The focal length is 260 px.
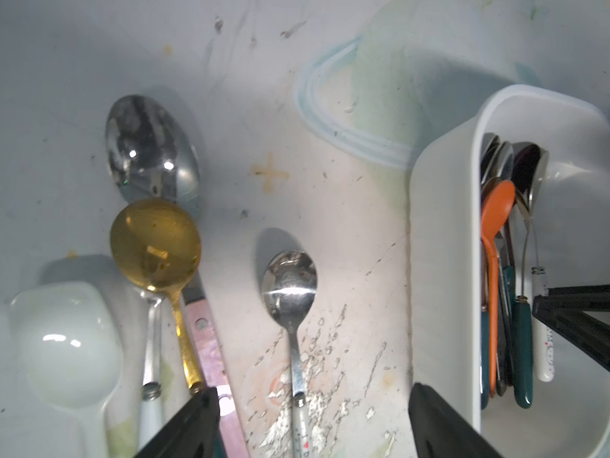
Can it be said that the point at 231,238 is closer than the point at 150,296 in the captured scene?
No

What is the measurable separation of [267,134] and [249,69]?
3.8 cm

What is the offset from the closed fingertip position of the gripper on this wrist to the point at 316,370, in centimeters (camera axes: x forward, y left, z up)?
(8.4, -0.4, -3.9)

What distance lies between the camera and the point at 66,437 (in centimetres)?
13.2

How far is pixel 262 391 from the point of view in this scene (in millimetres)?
165

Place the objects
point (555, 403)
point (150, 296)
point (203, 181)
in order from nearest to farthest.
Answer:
point (150, 296) < point (203, 181) < point (555, 403)

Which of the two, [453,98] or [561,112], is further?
[453,98]

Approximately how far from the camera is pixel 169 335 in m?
0.148

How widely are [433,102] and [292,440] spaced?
0.264 meters

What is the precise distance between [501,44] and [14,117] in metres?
0.360

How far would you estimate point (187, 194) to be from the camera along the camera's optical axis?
0.141 meters

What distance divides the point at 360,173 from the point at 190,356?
155mm

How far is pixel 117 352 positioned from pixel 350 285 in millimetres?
141

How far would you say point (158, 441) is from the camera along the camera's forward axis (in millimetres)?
66

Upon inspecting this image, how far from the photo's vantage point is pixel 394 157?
0.200 meters

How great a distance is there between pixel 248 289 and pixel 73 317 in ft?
0.273

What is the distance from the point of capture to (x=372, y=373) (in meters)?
0.191

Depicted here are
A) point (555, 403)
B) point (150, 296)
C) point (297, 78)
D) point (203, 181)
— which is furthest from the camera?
point (555, 403)

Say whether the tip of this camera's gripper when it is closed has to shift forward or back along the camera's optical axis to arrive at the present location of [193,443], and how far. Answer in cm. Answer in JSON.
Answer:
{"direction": "back", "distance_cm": 1.9}

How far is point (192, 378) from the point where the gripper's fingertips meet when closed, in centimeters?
8.4

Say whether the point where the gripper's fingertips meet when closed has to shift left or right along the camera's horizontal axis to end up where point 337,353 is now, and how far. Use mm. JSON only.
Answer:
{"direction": "right", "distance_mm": 20}

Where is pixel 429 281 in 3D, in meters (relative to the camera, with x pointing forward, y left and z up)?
(0.173, -0.086, -0.034)

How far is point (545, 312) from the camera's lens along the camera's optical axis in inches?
7.11

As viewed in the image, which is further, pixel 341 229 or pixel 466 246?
pixel 341 229

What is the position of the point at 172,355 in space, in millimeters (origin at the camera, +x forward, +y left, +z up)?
(148, 76, -68)

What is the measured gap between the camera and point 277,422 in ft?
0.548

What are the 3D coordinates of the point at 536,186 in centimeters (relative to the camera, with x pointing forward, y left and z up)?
(21.4, -19.9, 3.4)
